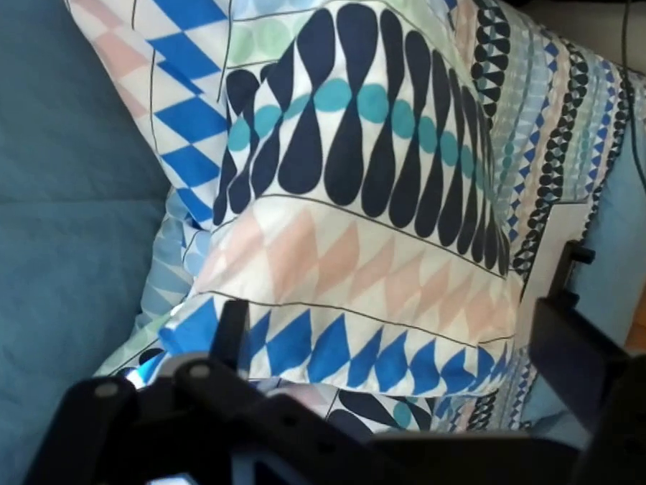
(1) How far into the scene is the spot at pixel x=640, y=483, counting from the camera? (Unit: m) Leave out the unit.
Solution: 0.076
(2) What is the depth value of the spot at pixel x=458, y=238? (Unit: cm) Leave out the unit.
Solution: 27.3
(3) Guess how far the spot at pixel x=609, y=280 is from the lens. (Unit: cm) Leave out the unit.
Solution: 113.0
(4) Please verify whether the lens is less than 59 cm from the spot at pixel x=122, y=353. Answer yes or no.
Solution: yes
